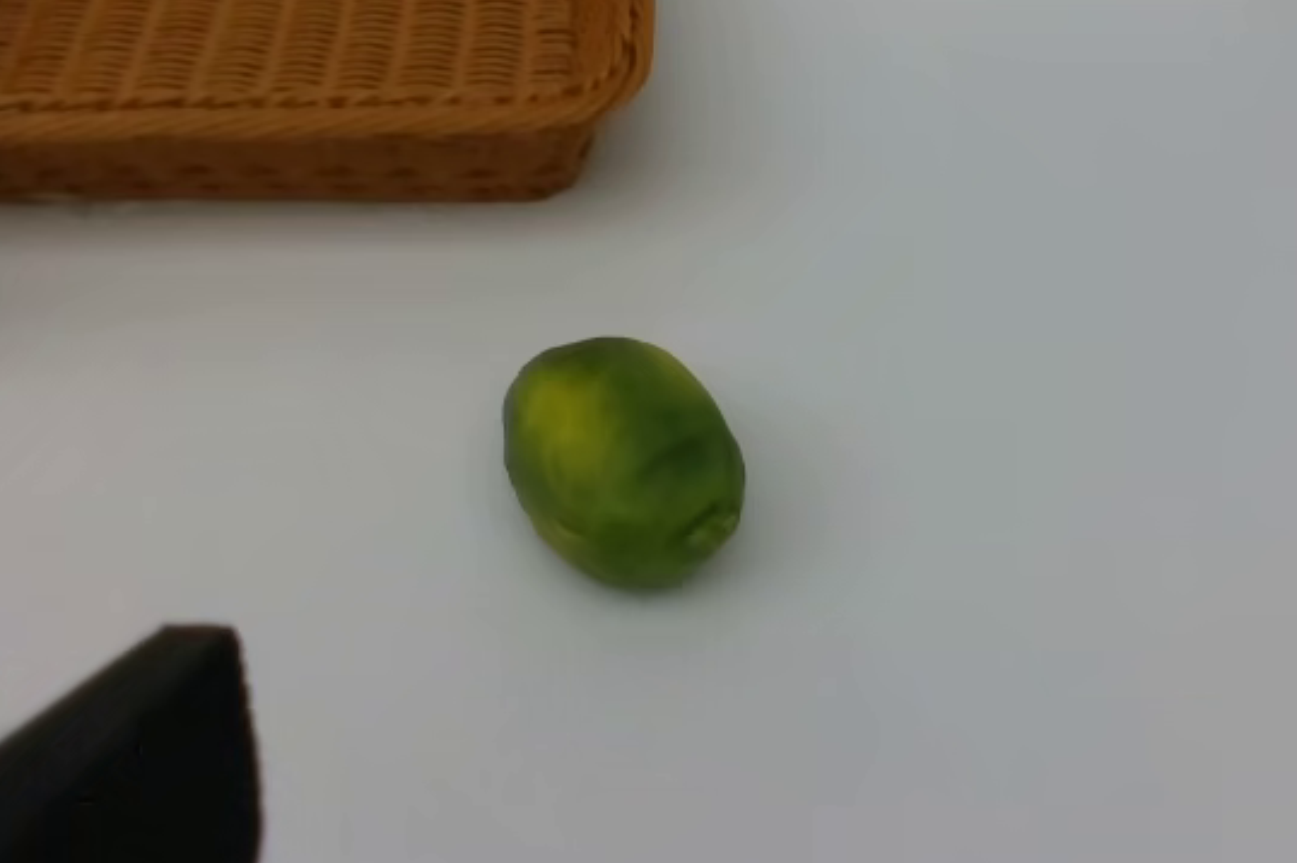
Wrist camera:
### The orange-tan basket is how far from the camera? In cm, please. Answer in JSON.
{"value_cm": 59}

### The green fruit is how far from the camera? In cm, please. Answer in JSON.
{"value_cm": 39}

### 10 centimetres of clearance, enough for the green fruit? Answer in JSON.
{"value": true}

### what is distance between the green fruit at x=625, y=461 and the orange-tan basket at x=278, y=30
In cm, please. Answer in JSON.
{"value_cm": 30}

